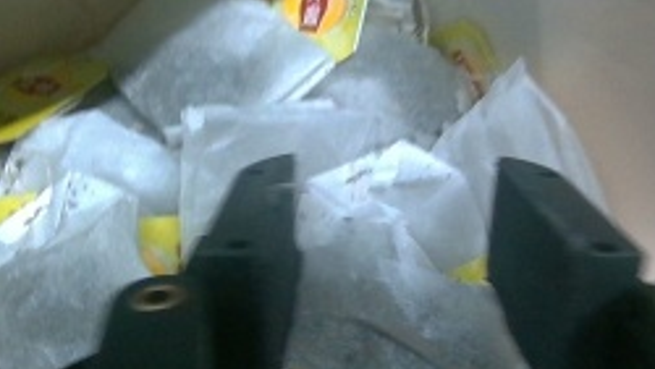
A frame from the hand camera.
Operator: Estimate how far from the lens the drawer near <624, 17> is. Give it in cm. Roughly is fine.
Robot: 10
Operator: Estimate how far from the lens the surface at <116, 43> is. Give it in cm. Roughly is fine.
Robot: 13
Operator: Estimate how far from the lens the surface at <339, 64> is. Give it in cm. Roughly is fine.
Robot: 13
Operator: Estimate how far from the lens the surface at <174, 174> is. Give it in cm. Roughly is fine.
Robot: 12
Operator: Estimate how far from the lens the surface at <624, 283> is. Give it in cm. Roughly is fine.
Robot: 7
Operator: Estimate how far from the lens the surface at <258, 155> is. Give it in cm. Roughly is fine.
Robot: 10
